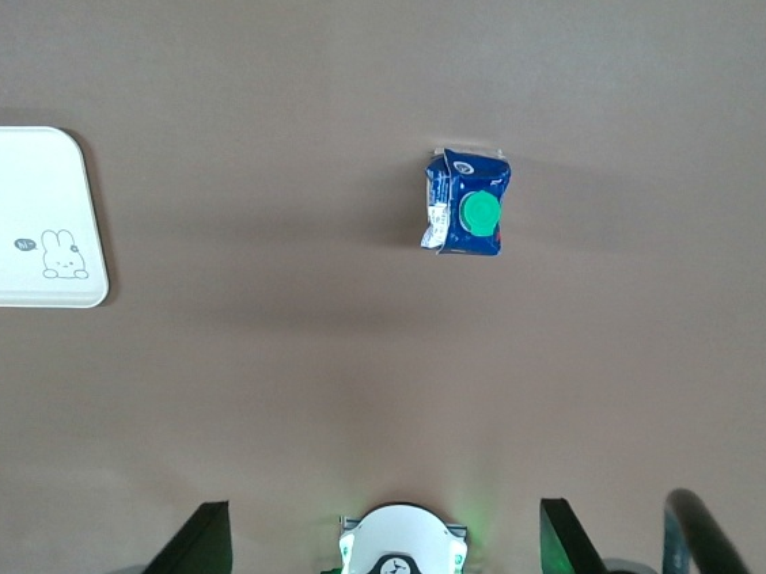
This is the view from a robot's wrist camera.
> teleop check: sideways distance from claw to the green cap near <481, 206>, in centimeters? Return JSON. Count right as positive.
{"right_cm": 6.1}
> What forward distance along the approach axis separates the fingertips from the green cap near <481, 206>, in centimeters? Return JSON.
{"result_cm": 26.0}
